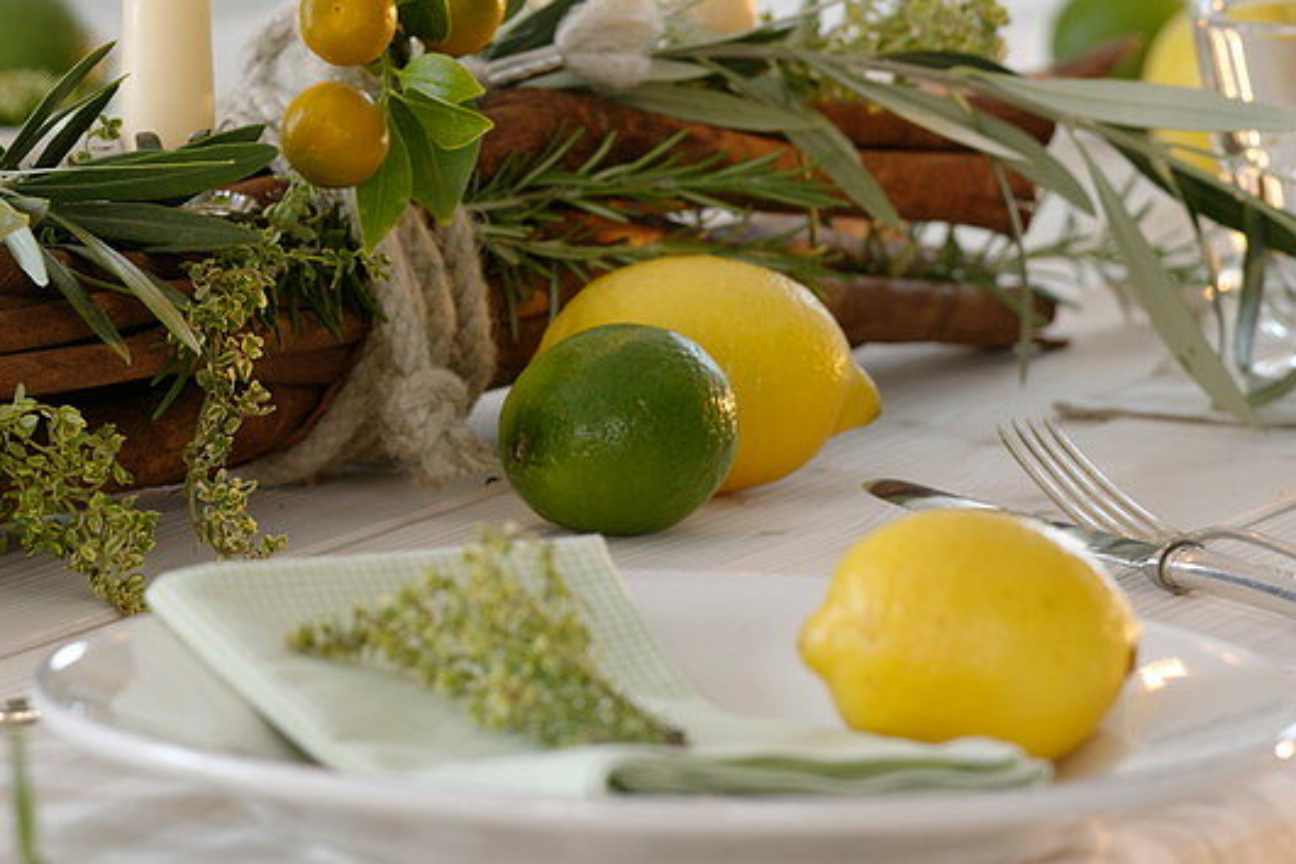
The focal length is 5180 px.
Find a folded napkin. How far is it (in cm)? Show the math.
Pixel: (467, 748)
Opposite edges: (152, 611), (1038, 779)
Apparent size = √((1038 - 152)² + (779 - 611)²) = 902 px
Real size ≈ 19.5 cm
Depth = focal length · real size / apparent size = 5180 · 19.5 / 902 = 112.0 cm
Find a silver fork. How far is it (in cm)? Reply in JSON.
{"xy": [1145, 521], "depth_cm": 133.4}
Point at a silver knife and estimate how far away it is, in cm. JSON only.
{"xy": [1231, 577], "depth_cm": 128.1}
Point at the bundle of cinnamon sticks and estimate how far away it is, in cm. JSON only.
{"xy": [8, 357], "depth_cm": 128.7}
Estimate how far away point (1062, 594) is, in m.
1.129
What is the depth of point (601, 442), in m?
1.306
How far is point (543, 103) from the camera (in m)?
1.428
